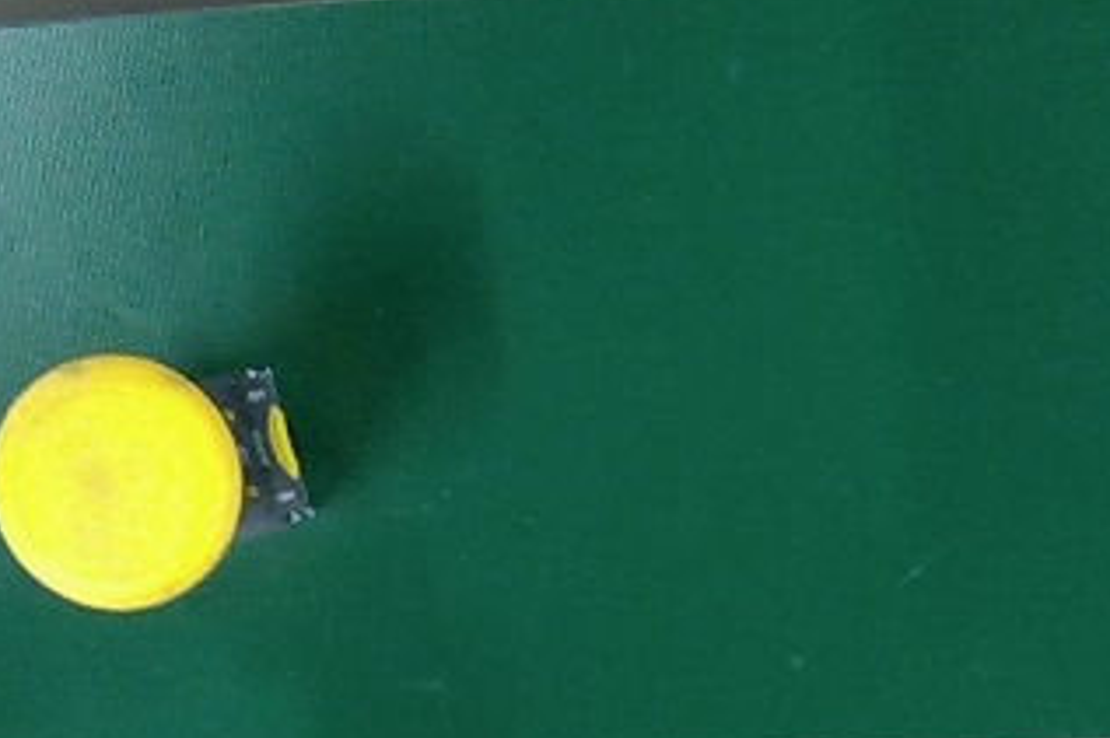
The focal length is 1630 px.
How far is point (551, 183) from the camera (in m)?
0.31
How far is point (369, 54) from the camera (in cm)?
30.5
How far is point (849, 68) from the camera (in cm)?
30.3
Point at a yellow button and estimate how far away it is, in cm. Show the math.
Pixel: (113, 473)
Endpoints: (117, 358), (117, 610)
Apparent size = 610 − 358 = 252 px
Real size ≈ 4.0 cm
Depth = focal length × real size ÷ apparent size = 1630 × 4.0 ÷ 252 = 25.9 cm
